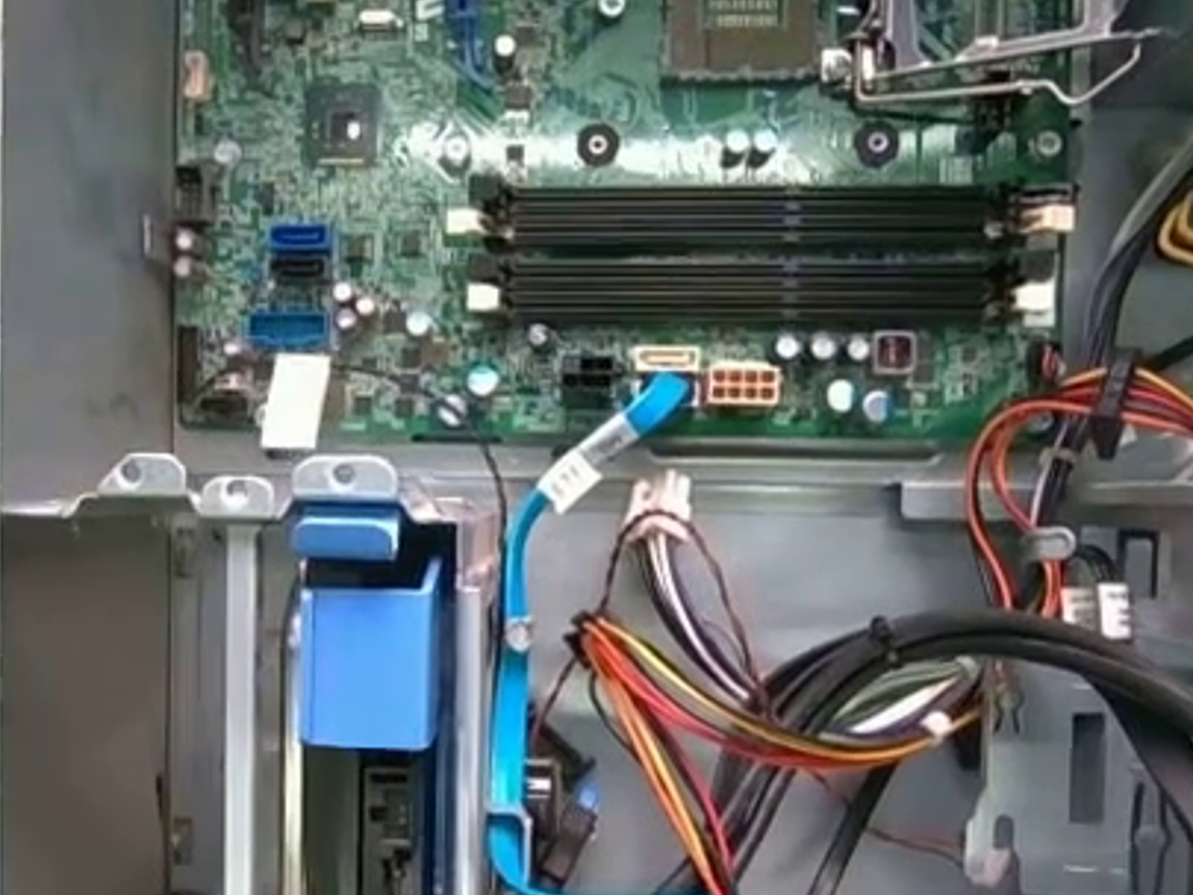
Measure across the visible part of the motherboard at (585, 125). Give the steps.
Physical size ≈ 24.4 cm
Opposite edges: (178, 125), (1070, 125)
Size in the image = 1070 - 178 = 892 px
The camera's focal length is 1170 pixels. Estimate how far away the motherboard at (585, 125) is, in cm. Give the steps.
Distance = focal length * physical size / size in the image = 1170 * 24.4 / 892 = 32.0 cm
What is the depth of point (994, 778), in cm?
27.5
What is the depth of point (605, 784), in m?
0.34
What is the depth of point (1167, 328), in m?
0.32
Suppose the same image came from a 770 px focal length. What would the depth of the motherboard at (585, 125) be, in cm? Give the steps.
Distance = focal length * physical size / size in the image = 770 * 24.4 / 892 = 21.1 cm
